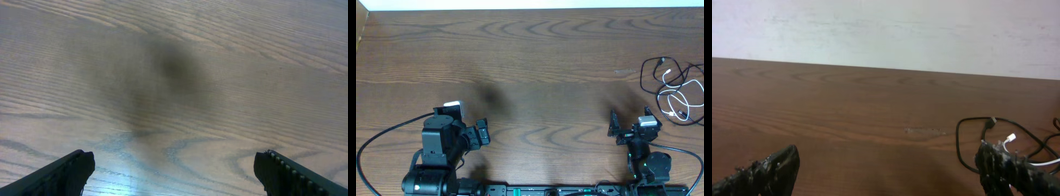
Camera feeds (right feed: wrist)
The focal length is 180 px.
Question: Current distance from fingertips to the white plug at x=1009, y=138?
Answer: about 351 mm

